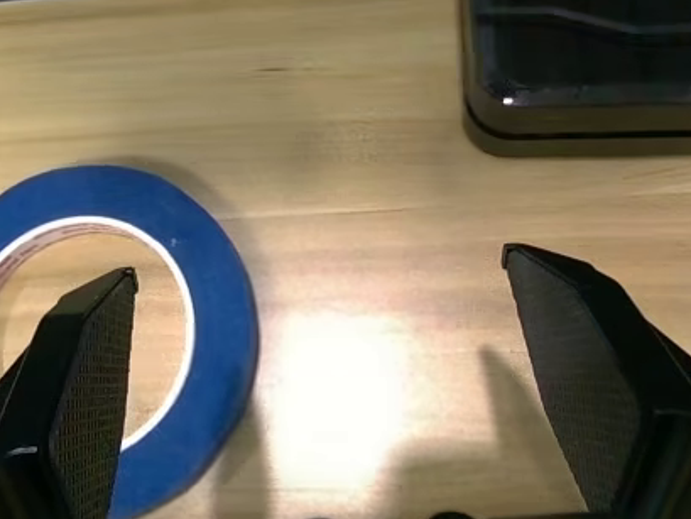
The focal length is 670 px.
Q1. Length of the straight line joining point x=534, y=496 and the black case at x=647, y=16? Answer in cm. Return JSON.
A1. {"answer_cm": 13.8}

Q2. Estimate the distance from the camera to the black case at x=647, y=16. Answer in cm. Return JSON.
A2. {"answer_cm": 19.2}

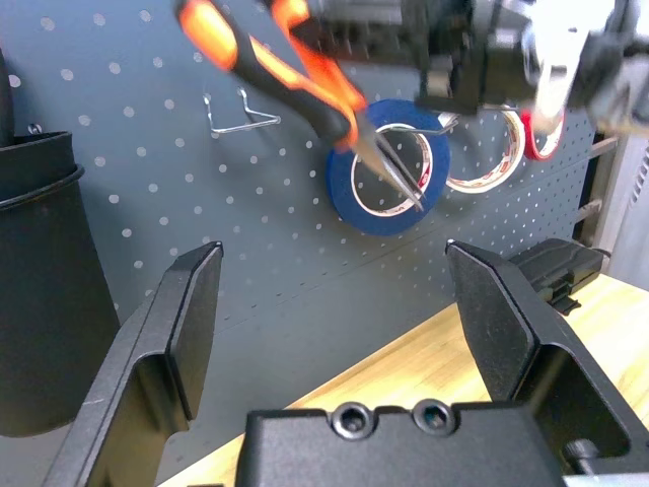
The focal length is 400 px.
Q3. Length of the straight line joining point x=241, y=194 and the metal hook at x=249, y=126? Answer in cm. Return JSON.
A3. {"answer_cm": 5.8}

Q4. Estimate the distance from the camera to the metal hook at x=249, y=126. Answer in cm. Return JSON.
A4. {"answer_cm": 25.9}

